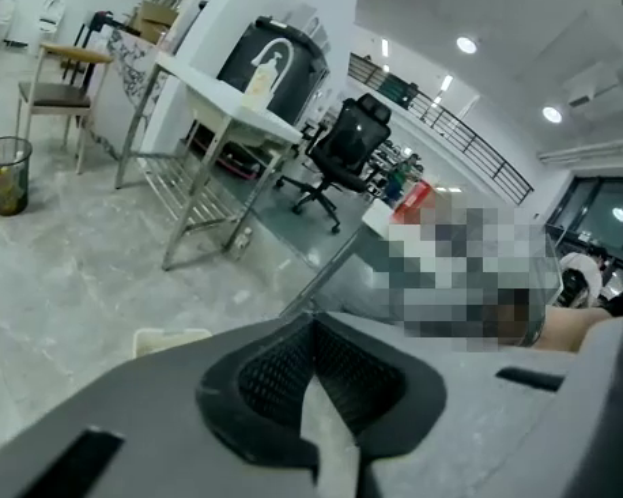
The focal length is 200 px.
1. How far into the scene is the point at <218, 31>, counting from the camera, in meters? Number only.
0.74
2. Depth reading at the basket @ <169, 338>, in meters? Number only.
0.60
3. Which is at less depth: the point at <372, 106> or the point at <361, 89>?
point at <372, 106>
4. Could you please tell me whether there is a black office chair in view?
Yes, there is a black office chair on wheels in the room.
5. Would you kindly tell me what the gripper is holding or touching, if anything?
The gripper does not appear to be holding anything.
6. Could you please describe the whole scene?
The photo shows a tilted, wide-angle view of a bright indoor space with a grey, marble-like floor and ceiling lights. There is a white sink on a metal stand with a pump bottle on it, along with some chairs, a waste bin and a railing along an upper level. Part of the view on the right is pixelated, and the dark gripper fills the foreground.
7. By what amount is the point at <418, 105> deeper than the point at <304, 71>, in meters? Number only.
3.96
